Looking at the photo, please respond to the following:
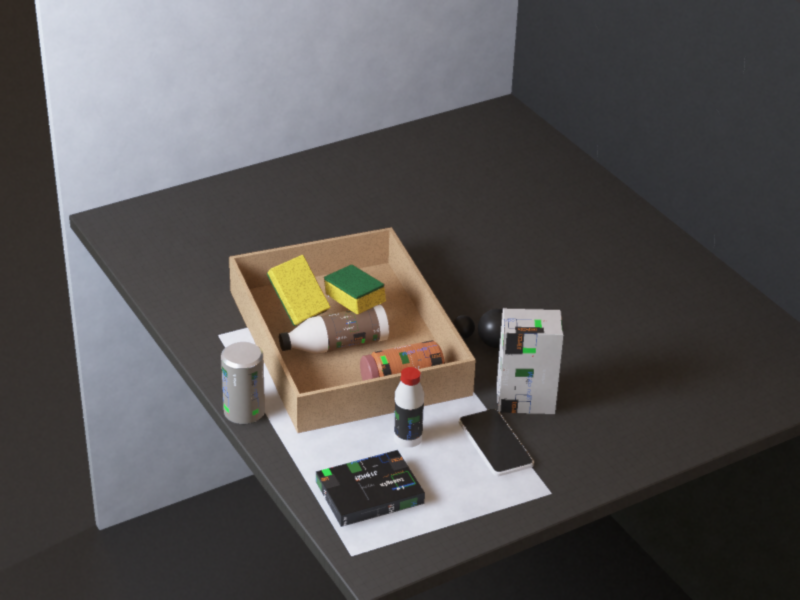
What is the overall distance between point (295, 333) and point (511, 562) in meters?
1.025

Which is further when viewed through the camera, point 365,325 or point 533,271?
point 533,271

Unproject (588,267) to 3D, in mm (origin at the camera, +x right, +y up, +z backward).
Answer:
(343, 59, -2985)

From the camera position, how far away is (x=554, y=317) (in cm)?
258.9

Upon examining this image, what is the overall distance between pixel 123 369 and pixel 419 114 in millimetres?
803

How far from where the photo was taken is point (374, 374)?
263.5 centimetres

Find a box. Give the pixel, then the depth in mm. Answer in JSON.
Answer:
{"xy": [529, 361], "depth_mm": 2586}

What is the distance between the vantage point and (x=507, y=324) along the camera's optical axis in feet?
8.434

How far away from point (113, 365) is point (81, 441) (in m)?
0.521

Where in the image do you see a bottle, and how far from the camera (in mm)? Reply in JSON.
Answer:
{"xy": [337, 331], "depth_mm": 2725}

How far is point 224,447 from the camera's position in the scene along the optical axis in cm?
362.0

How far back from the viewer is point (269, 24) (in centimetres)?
308.1

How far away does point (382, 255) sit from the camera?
2.959 m

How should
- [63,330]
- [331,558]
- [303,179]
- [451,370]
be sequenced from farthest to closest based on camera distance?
[63,330] > [303,179] > [451,370] > [331,558]

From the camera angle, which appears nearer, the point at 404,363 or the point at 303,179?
the point at 404,363

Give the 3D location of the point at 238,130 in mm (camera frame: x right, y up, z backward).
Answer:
(-313, 328, -3176)

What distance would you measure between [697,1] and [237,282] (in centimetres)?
93.8

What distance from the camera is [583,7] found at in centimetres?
316.9

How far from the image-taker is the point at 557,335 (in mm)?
2555
